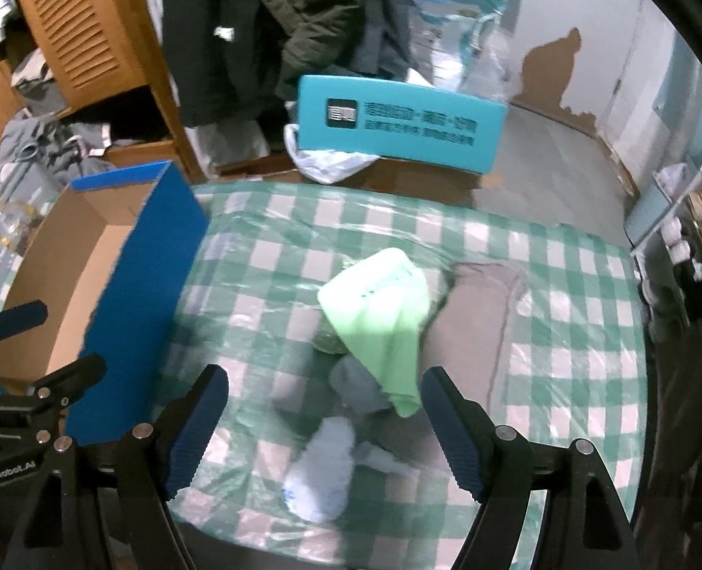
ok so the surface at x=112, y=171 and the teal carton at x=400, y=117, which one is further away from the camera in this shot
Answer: teal carton at x=400, y=117
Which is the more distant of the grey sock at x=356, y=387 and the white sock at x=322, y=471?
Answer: grey sock
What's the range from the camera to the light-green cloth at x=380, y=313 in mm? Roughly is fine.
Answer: 277
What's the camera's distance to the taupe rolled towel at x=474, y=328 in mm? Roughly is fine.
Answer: 256
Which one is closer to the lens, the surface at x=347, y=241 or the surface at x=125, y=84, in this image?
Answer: surface at x=347, y=241
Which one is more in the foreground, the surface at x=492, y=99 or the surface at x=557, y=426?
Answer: surface at x=557, y=426
